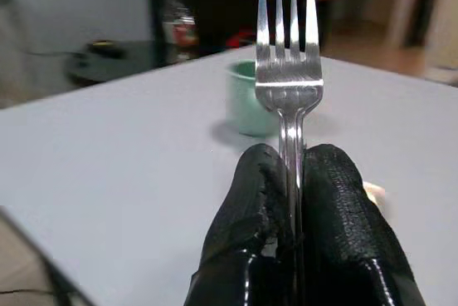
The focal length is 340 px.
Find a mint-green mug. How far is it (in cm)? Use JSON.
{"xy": [246, 97], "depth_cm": 36.9}
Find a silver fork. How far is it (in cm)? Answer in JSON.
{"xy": [287, 72], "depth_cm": 12.1}
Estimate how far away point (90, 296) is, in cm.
20.6
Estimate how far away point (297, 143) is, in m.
0.11
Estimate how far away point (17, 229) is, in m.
0.25
